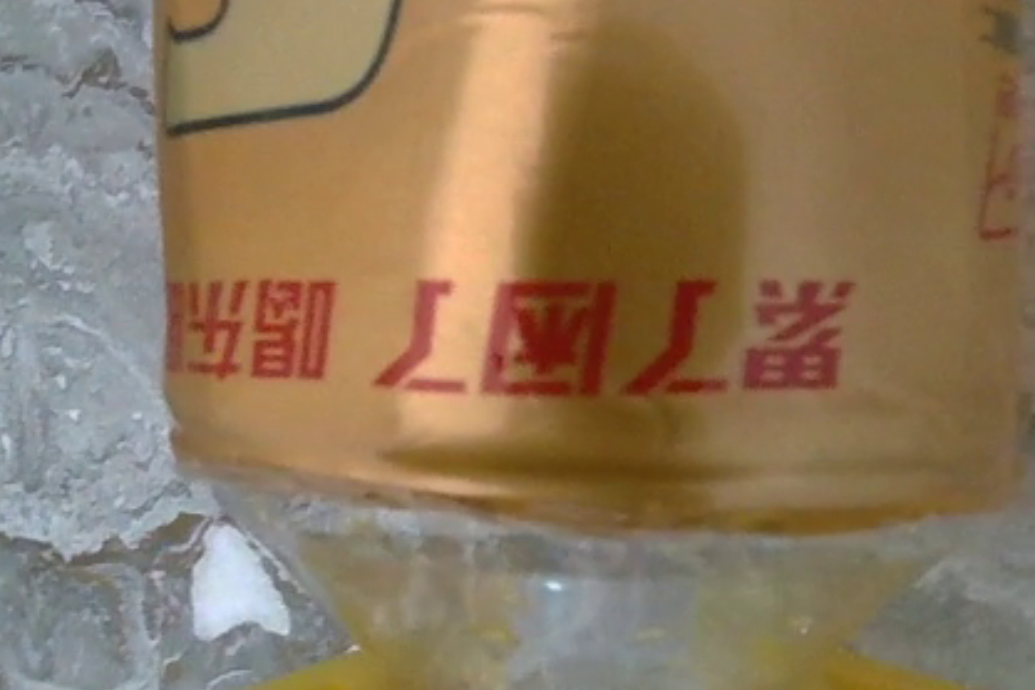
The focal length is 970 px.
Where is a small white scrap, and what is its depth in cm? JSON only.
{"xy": [234, 589], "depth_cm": 14.7}
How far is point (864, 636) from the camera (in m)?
0.099
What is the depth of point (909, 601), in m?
0.097
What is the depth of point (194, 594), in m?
0.152
